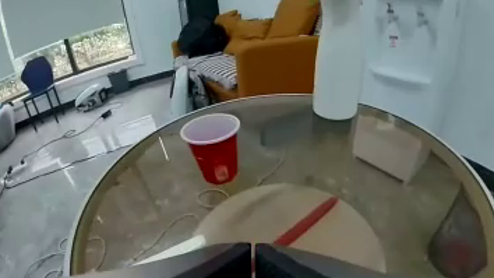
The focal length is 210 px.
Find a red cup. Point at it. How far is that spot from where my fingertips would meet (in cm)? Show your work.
Where the fingertips would meet: pixel (240, 238), depth ≈ 10.7 cm
Red cup: pixel (211, 145), depth ≈ 23.6 cm
Ahead = object depth - fingertip depth = 23.6 - 10.7 = 12.9 cm
Right of the fingertips ≈ -4.1 cm
Down from the fingertips ≈ -4.5 cm
Total distance = sqrt(ahead^2 + right^2 + down^2) = sqrt(12.9^2 + (-4.1)^2 + (-4.5)^2) = 14.3 cm
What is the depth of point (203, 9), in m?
2.232
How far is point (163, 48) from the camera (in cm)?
277.2
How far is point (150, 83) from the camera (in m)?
2.793
